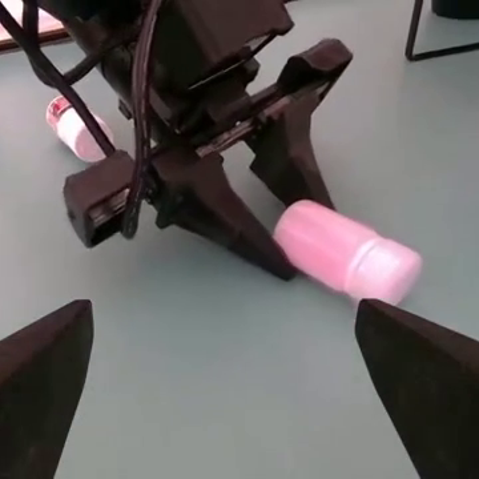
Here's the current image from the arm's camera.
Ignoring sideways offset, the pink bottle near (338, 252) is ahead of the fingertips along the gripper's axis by 3.4 inches.
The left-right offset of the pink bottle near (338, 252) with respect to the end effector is 2.4 inches to the right.
